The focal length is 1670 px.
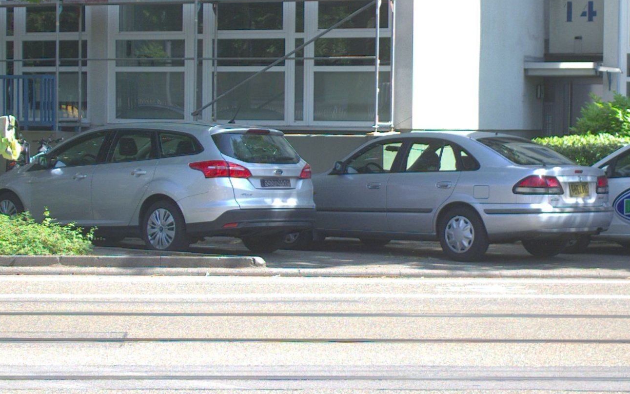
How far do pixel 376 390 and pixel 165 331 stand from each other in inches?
110

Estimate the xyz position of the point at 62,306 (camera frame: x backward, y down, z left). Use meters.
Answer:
(-13.74, 0.90, 2.08)

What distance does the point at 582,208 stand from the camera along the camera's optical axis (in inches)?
706

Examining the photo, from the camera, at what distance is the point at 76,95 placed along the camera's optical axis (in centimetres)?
2776

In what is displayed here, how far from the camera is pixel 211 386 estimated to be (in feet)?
31.2

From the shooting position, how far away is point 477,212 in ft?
60.0

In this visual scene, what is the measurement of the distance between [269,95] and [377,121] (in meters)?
1.86

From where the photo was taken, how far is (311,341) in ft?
37.9

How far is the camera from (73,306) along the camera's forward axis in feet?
45.1

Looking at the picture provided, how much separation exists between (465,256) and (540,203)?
3.66 feet

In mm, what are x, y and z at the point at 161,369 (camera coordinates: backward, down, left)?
(-10179, 1047, 938)

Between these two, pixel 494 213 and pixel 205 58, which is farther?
pixel 205 58

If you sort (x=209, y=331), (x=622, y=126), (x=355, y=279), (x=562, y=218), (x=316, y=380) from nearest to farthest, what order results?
(x=316, y=380) < (x=209, y=331) < (x=355, y=279) < (x=562, y=218) < (x=622, y=126)

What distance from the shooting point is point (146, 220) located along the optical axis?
60.3 feet

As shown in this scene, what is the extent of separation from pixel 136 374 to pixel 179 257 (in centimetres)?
769

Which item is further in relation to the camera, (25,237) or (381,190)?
(381,190)

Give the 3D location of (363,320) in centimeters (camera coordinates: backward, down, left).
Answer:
(-1278, 94, -37)

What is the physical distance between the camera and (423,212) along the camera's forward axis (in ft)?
61.6

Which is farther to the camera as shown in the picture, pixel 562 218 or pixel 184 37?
pixel 184 37

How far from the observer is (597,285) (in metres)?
16.7

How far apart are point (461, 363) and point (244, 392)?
179 centimetres

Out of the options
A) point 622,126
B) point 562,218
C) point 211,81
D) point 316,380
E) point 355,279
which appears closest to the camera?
point 316,380

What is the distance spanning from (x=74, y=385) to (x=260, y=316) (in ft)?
11.4
